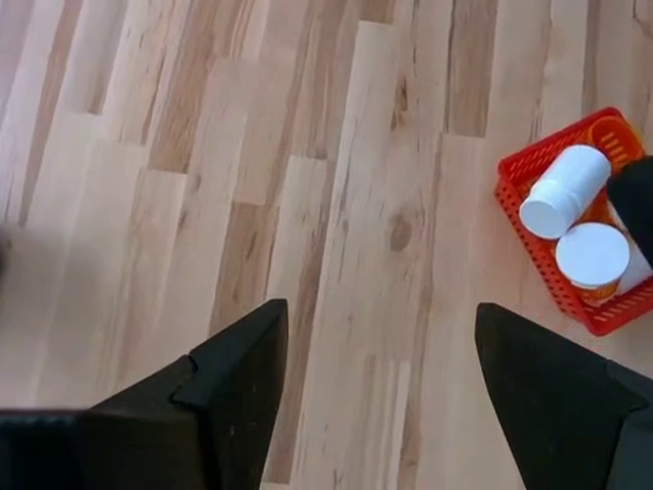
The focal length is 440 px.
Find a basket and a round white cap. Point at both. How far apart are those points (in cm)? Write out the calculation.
Basket: pixel (604, 131), depth ≈ 34.9 cm
Round white cap: pixel (592, 253), depth ≈ 30.0 cm
Offset across the image ≈ 10.4 cm
Depth offset = 34.9 − 30.0 = 4.9 cm
Distance = √(offset across the image² + depth offset²) = √(10.4² + 4.9²) = 11.5 cm
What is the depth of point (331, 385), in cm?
37.3
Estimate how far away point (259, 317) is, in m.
0.09
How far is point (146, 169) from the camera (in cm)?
39.7
